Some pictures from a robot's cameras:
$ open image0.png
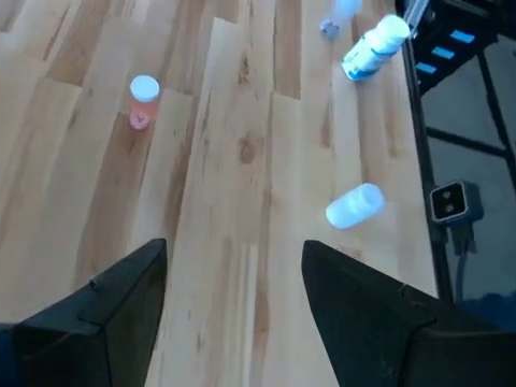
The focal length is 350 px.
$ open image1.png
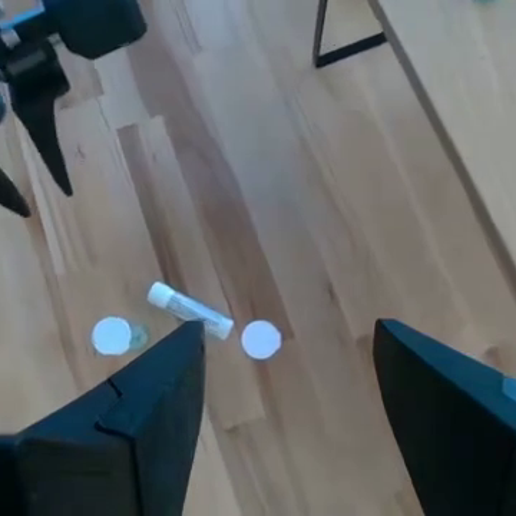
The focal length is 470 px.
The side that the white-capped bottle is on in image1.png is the left.
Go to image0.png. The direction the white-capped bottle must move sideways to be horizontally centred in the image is left.
